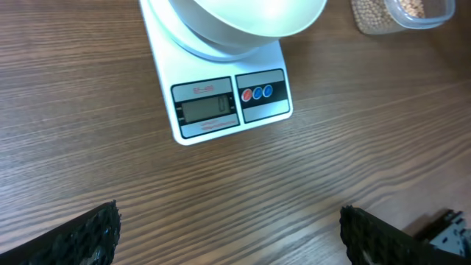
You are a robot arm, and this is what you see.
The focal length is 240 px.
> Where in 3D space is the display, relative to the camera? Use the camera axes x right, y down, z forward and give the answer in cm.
-3.2, -2.5, 24.9
